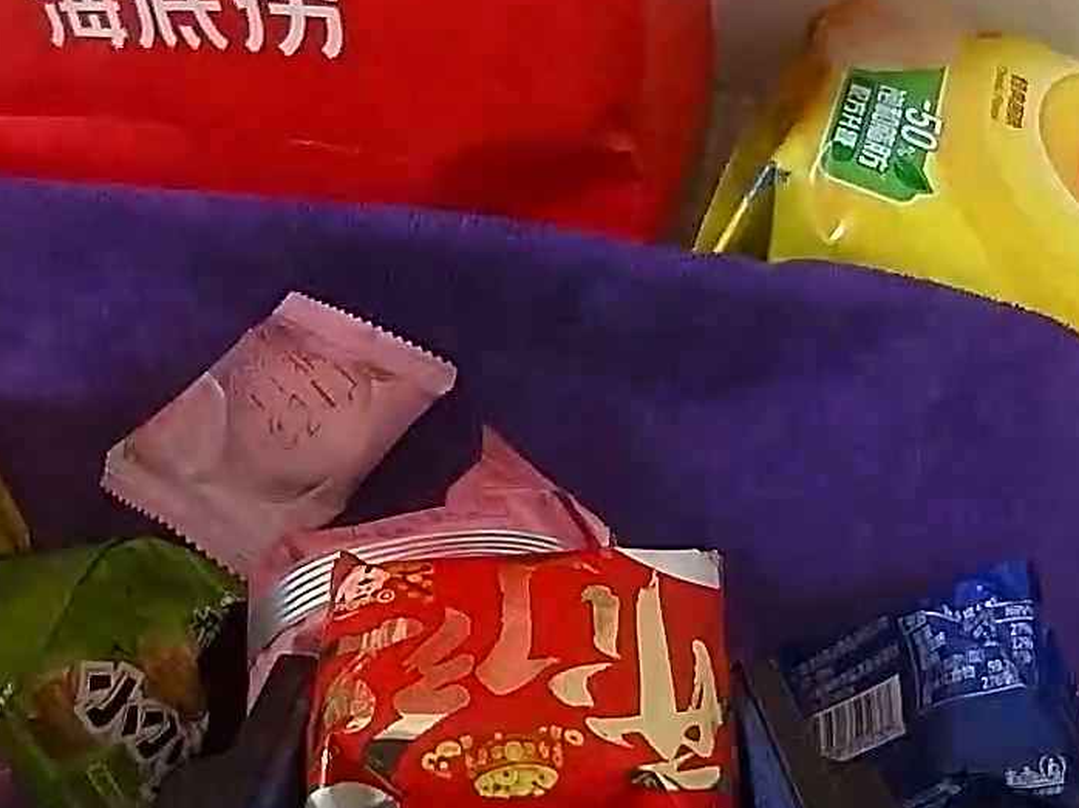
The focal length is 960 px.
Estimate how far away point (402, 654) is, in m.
0.103
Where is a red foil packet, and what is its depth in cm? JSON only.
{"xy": [524, 717], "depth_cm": 9.6}
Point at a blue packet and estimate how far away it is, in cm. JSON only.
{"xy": [957, 702], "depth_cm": 14.8}
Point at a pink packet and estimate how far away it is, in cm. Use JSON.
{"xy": [277, 424], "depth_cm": 20.7}
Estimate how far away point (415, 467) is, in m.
0.217
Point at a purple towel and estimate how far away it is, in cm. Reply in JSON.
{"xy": [818, 408], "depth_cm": 20.6}
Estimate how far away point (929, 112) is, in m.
0.214
